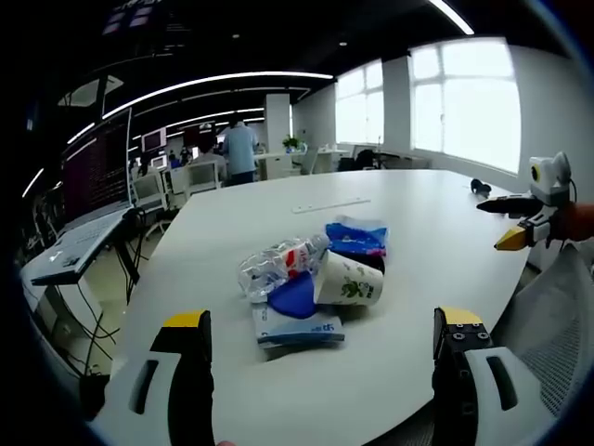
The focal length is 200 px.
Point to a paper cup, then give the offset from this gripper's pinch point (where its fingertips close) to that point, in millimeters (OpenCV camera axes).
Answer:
(349, 282), offset (44, 15, 111)

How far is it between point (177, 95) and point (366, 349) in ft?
19.33

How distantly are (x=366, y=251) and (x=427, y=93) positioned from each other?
3046 millimetres

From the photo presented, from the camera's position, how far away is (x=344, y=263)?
9.71 inches

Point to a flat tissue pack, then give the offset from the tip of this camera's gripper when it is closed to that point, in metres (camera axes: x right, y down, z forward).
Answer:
[298, 328], offset (-0.020, 0.075, 0.101)

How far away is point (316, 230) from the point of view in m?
0.50

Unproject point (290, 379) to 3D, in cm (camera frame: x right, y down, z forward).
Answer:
(-2.7, 16.4, 16.8)

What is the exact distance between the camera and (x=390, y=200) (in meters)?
0.72

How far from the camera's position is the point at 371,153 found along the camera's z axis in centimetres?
264.8

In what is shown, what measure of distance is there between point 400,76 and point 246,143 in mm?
2654

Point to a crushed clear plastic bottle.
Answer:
(275, 268)

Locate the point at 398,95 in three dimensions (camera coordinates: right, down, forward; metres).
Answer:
(1.341, -2.167, 2.451)

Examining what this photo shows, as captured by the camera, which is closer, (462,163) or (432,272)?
(432,272)

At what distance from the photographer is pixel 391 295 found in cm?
28.4

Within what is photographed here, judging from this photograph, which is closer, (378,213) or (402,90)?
(378,213)

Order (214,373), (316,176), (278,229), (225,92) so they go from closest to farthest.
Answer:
1. (214,373)
2. (278,229)
3. (316,176)
4. (225,92)

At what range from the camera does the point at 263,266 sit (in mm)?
275

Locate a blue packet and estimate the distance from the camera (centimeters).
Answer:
(356, 239), 39.9 centimeters

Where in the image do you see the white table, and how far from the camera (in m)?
(436, 232), 0.464 m

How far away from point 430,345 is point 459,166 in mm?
2596

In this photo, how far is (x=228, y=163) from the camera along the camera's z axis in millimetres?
2437

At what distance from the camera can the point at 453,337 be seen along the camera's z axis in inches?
2.55
